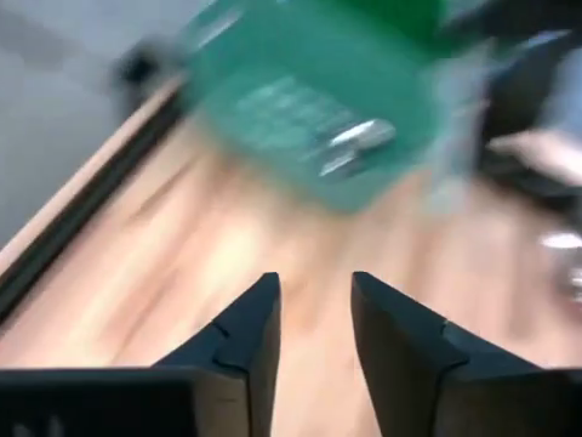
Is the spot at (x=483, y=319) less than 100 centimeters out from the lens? yes
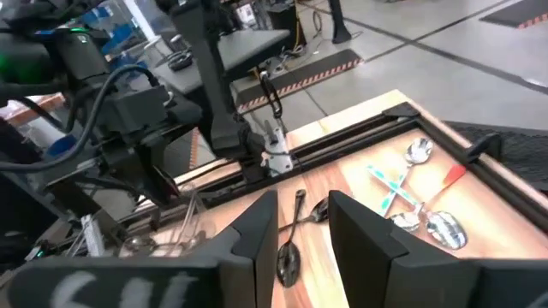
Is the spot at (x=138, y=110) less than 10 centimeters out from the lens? no
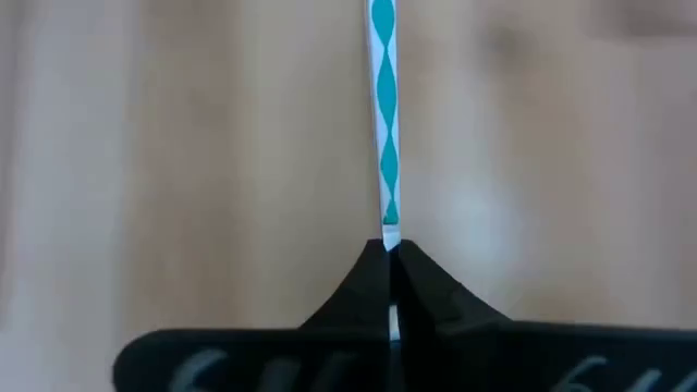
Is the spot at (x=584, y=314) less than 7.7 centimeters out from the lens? no
